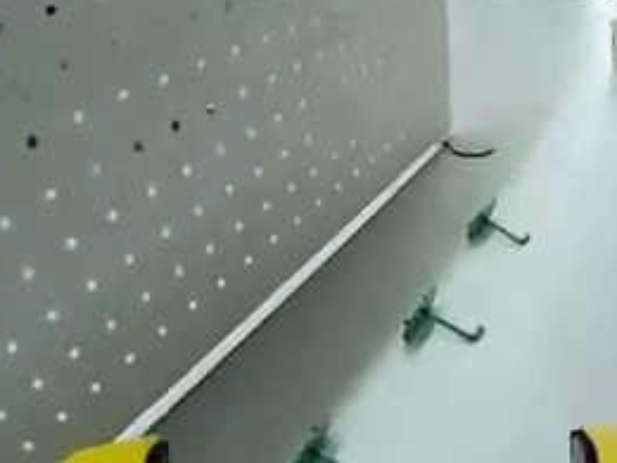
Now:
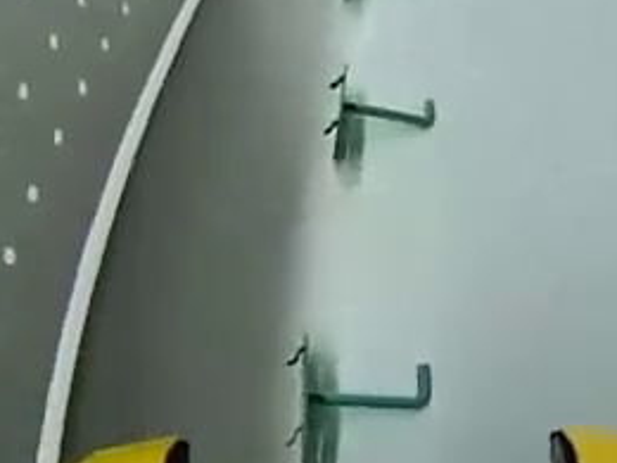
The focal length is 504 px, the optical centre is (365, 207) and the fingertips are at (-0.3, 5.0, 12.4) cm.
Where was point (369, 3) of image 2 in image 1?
[482, 250]
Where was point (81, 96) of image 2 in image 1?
[221, 251]
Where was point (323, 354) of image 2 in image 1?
[336, 438]
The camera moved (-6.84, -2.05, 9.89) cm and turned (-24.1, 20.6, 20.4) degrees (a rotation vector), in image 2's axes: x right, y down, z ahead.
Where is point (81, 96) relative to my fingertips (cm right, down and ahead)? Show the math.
Match in image 1: (221, 251)
Lens distortion: too large to triangulate
Estimated depth ~ 17.8 cm
Right of the camera ~ -11.6 cm
Down from the camera ~ -4.5 cm
Offset = (right, down, depth) - fingertips = (-11.6, -4.5, 17.8) - (-0.3, 5.0, 12.4) = (-11.3, -9.5, 5.4) cm
If I closed now, would that point be between the fingertips? no
